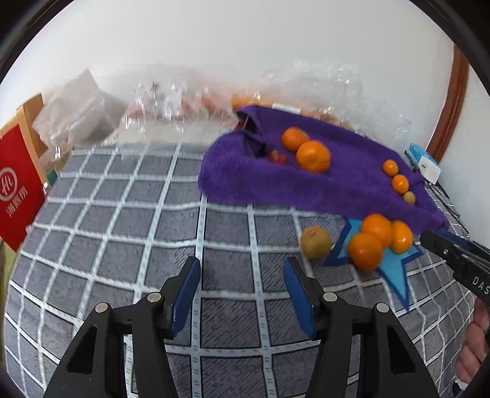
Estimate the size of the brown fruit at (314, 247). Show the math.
True span ≈ 2.7 cm
Endpoints: (312, 260), (319, 226)
Span in pixels = √((319 − 312)² + (260 − 226)²) = 35 px
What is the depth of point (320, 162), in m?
0.196
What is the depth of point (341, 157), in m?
0.269
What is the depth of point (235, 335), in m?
0.098
